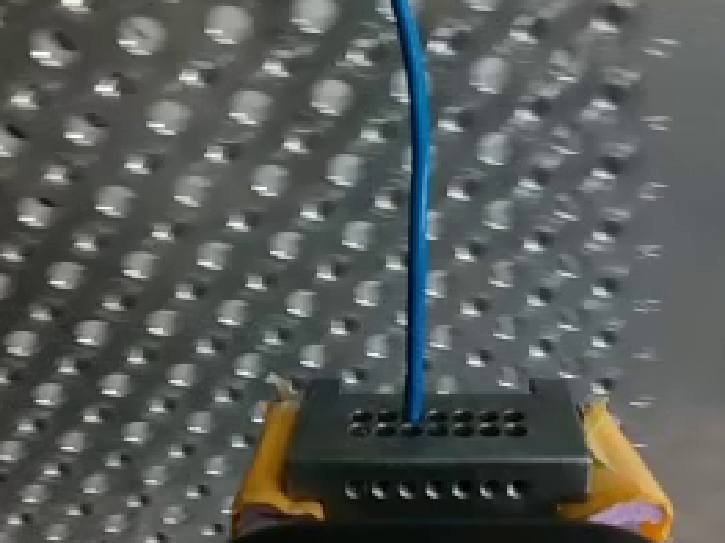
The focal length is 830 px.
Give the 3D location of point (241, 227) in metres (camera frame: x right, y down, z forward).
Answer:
(-0.032, -0.012, 0.227)

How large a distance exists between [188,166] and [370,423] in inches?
4.71

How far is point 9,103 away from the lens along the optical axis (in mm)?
206

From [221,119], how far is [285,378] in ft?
0.278

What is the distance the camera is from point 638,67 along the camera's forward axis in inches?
8.14

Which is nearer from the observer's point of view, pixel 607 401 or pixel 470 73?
pixel 470 73

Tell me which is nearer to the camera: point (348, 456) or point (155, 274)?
point (348, 456)

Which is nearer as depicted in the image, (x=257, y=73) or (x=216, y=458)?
(x=257, y=73)

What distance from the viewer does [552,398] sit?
120 millimetres

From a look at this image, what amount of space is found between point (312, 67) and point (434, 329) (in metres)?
0.087

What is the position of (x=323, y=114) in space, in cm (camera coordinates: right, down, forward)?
(-0.9, -3.9, 21.0)

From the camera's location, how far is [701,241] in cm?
23.6

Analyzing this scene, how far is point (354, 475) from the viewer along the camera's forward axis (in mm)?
109

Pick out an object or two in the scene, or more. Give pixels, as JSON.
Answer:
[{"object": "blue cable", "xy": [423, 210]}]

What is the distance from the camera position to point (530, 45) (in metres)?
0.203

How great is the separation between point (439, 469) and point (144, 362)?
161mm

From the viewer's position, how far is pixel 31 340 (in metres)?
0.244

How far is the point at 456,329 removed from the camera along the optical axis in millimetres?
249
